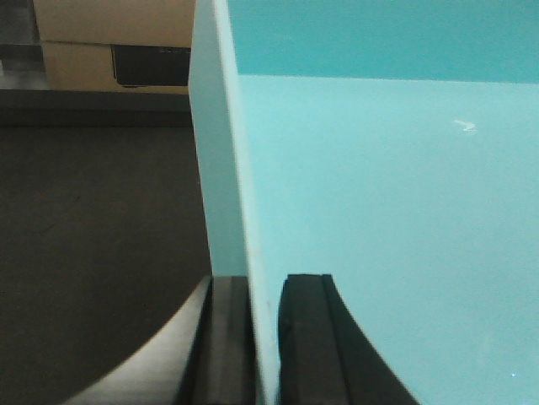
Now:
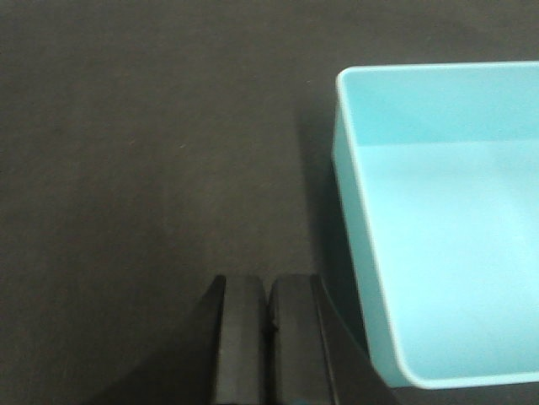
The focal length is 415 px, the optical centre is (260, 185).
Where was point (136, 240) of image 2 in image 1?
out of view
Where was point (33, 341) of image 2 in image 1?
out of view
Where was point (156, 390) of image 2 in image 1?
on the gripper
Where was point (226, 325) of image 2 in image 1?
on the gripper
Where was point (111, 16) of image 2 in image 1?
[30, 257]
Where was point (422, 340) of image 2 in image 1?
out of view
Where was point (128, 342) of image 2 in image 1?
out of view
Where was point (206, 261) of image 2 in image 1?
out of view
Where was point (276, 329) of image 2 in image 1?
on the gripper
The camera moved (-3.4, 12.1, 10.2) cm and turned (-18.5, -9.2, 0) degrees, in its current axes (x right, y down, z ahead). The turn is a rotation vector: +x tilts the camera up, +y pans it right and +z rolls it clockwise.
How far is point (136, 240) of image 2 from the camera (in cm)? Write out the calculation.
Match in image 1: out of view, so can't triangulate
Estimated depth ≈ 38.3 cm
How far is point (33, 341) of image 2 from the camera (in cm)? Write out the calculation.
Match in image 1: out of view, so can't triangulate
Estimated depth ≈ 33.4 cm
